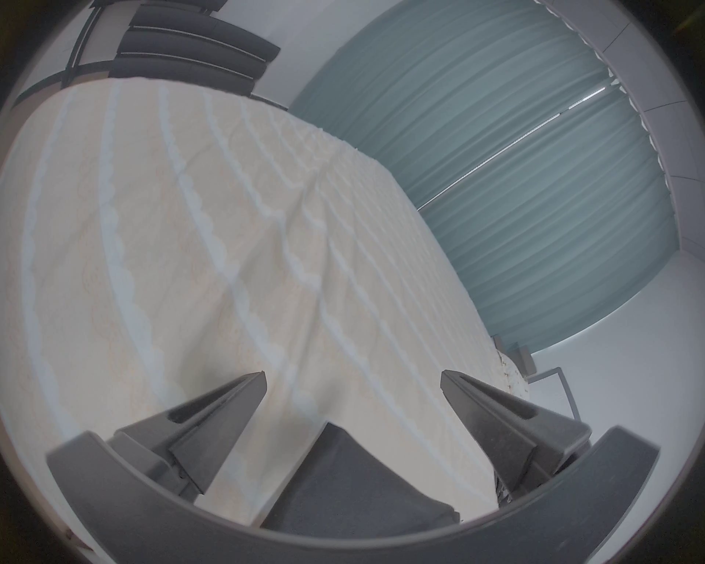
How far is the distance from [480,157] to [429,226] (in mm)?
652

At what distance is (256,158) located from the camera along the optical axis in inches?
8.88

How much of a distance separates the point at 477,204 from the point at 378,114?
1041 mm

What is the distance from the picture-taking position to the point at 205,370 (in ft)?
0.309

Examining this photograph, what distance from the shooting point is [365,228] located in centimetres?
36.7

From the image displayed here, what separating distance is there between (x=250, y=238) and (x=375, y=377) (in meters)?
0.196

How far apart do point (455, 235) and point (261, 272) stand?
1.519 metres

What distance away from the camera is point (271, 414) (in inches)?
4.37

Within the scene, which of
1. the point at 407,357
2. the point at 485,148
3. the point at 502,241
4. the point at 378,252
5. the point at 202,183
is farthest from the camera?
the point at 502,241

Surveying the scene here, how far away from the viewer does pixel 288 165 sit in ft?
0.891

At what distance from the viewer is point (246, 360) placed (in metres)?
0.117

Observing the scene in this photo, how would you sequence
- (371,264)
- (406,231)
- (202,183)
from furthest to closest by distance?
(406,231)
(371,264)
(202,183)

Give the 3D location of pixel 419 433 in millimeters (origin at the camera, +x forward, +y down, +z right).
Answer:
(209, 207, 92)

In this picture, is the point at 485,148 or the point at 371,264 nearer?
the point at 371,264

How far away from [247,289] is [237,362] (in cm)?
5.6

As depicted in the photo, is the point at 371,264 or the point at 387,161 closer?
the point at 371,264

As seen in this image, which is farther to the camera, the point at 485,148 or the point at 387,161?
the point at 387,161

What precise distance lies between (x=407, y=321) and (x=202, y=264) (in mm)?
299

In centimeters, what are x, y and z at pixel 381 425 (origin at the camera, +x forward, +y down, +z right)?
(17.5, 15.5, 3.2)

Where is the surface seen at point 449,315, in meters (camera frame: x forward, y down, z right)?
(0.538, 0.103, 0.297)

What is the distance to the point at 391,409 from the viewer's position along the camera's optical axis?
0.645 feet

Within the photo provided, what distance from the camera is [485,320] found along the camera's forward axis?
1.463 metres

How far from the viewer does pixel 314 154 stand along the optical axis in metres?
0.363
